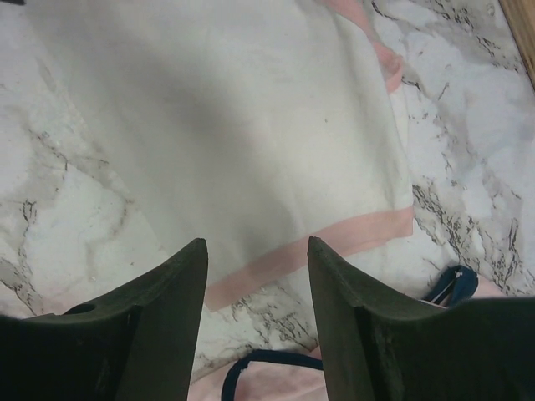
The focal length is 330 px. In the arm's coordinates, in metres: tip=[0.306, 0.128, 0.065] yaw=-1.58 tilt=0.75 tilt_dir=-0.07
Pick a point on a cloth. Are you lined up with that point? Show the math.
Cloth: pixel (240, 114)
Where the gripper would land if lowered vertically: (254, 224)
Offset right in the image: about -0.008 m
Offset up in the image: about 0.065 m
Image right, in the arm's axes = (cos(yaw), sin(yaw)) = (cos(-1.58), sin(-1.58)) = (-0.009, -1.000)
Image up, in the arm's axes = (-sin(yaw), cos(yaw)) = (1.000, -0.009)
Move = offset right * image right + offset up * image up = -0.008 * (-0.009, -1.000) + 0.065 * (1.000, -0.009) = (0.065, 0.007) m
New position = tip + move = (0.306, 0.128) + (0.065, 0.007) = (0.371, 0.135) m
Distance to move = sqrt(0.065^2 + 0.007^2) = 0.065 m
Lined up (within 0.02 m)? 0.065 >= 0.02, so no
